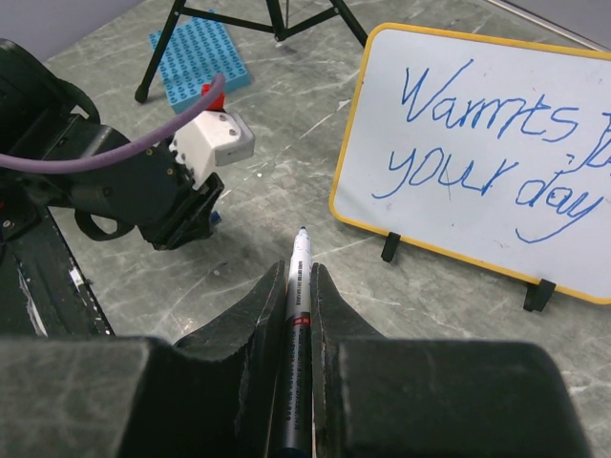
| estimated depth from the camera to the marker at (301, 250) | 17.3 centimetres |
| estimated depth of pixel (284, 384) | 10.2 centimetres |
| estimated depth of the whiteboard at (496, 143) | 35.8 centimetres |
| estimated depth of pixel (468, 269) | 40.7 centimetres |
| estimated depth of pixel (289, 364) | 10.7 centimetres |
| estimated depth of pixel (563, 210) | 34.7 centimetres |
